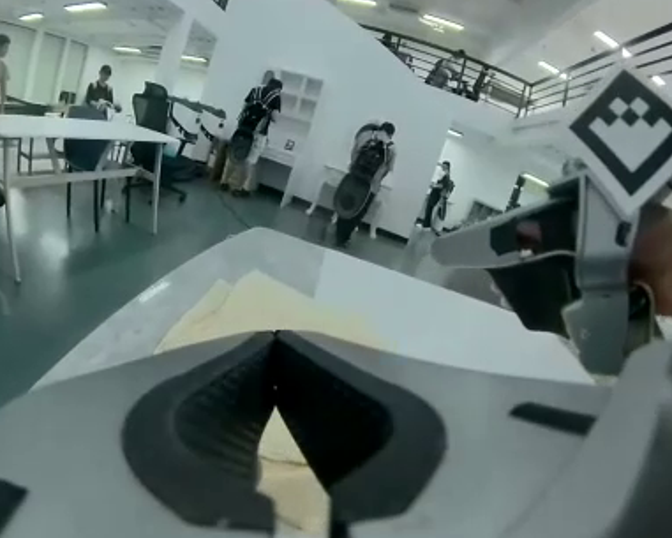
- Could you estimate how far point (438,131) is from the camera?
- Somewhere near 3.51m.
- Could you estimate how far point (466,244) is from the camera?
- Somewhere near 0.19m.
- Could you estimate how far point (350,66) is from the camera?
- Somewhere near 3.16m.
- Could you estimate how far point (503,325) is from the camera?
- Somewhere near 0.69m.
